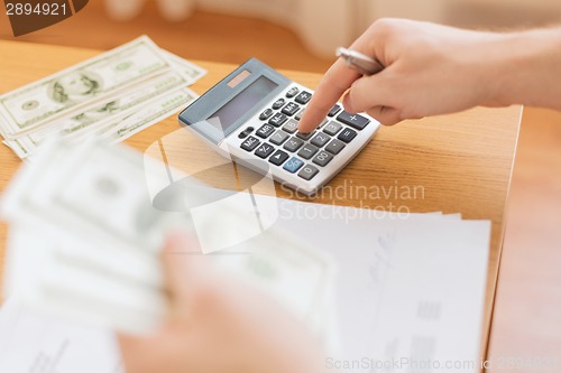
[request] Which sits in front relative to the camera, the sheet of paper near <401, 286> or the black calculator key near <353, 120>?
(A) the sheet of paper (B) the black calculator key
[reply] (A)
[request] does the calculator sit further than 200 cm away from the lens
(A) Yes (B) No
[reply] (B)
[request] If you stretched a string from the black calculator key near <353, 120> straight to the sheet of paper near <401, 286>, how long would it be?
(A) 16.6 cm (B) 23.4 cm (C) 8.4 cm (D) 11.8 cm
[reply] (A)
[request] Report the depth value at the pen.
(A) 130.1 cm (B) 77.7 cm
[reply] (B)
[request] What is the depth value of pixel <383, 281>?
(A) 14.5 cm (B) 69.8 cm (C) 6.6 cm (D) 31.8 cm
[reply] (B)
